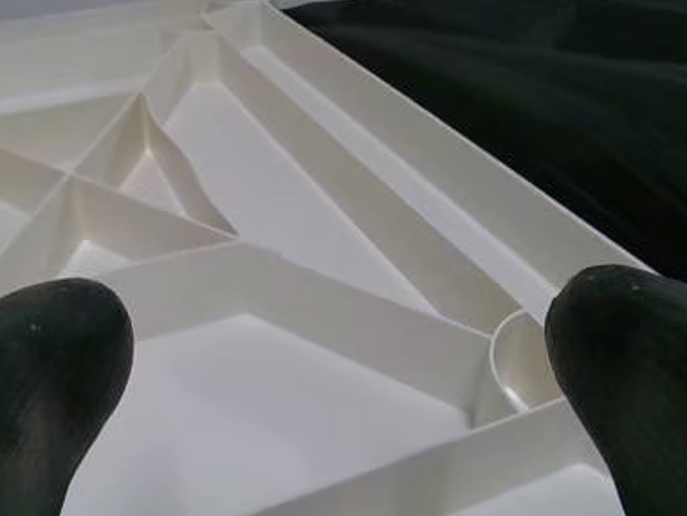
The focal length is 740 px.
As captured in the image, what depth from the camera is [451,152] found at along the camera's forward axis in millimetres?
327

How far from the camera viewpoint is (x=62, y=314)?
8.3cm

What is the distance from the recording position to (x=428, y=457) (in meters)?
0.18

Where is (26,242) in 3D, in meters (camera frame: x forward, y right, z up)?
(0.259, -0.116, 0.006)

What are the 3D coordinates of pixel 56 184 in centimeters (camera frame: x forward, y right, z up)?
(29.3, -11.8, 3.0)

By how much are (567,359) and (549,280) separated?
178 mm

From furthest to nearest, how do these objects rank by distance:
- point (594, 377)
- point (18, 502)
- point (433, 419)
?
point (433, 419)
point (594, 377)
point (18, 502)

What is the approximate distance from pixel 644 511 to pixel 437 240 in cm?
19.7

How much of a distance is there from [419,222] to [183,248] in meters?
0.09

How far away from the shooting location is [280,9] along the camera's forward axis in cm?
55.5

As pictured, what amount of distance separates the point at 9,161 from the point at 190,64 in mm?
185

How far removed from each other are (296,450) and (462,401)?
0.05 m

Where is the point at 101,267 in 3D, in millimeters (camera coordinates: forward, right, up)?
(282, -95, -4)

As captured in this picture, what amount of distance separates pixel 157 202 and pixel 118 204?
4.4cm

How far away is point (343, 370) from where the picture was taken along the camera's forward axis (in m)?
0.24

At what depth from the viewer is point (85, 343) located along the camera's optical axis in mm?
83

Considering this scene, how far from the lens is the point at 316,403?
0.759 ft

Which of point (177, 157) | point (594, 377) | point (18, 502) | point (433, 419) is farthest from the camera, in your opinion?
point (177, 157)

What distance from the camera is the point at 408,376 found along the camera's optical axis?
0.774 feet

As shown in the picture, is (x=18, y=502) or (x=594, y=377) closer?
(x=18, y=502)

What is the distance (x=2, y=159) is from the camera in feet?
1.04

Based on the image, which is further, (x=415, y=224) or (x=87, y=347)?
(x=415, y=224)

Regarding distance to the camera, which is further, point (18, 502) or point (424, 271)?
point (424, 271)
